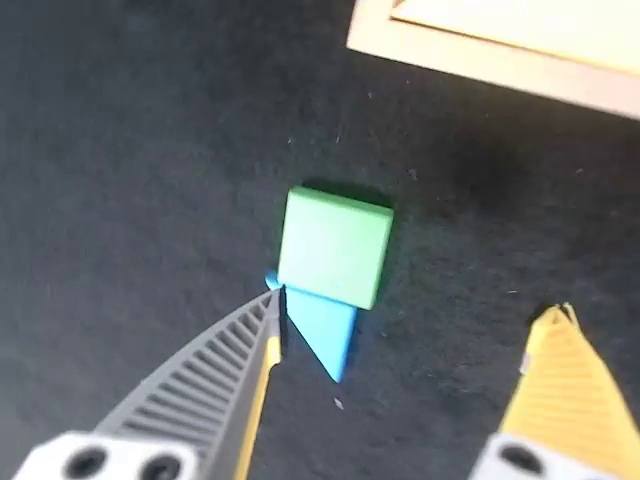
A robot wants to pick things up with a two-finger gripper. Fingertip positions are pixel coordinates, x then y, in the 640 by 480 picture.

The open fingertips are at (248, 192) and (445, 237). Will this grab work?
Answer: Yes

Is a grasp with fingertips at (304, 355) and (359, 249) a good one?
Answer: No

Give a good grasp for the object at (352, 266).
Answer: [[258, 264], [405, 308]]

